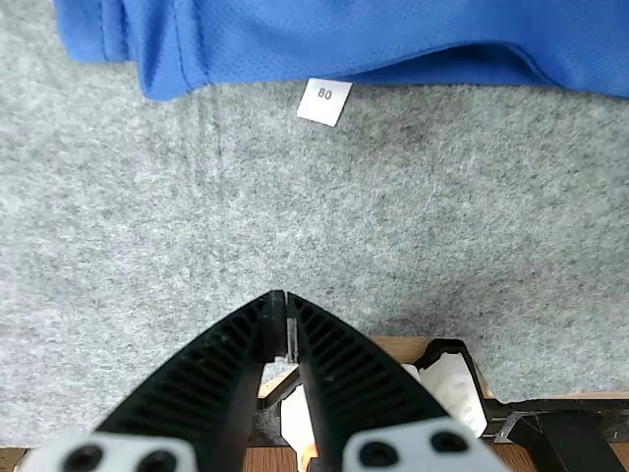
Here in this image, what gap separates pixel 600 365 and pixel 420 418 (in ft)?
0.70

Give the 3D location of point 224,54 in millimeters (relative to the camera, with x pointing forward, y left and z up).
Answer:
(120, 21, 47)

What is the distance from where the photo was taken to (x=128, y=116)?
0.15 m

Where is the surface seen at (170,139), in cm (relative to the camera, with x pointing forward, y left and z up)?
(15.4, 4.5, 3.2)

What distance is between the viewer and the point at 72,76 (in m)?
0.14

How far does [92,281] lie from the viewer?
186mm

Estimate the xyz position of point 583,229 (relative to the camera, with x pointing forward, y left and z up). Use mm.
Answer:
(189, -119, 1)

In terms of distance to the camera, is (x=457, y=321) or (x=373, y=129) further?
(x=457, y=321)

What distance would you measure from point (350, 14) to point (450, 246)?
0.349ft

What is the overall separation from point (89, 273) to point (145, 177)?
53 mm

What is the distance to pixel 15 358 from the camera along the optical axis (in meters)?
0.21

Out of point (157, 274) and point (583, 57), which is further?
point (157, 274)

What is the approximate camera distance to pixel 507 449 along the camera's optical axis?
0.27 meters

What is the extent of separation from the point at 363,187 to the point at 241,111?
0.05 metres

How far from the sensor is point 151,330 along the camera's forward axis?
204mm

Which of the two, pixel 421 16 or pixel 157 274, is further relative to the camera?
pixel 157 274

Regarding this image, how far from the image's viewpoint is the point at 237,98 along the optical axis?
14.8 centimetres

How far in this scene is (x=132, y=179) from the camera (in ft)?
0.53

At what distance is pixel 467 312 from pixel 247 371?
142mm

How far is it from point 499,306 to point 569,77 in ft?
0.36

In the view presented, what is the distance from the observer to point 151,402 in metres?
0.09
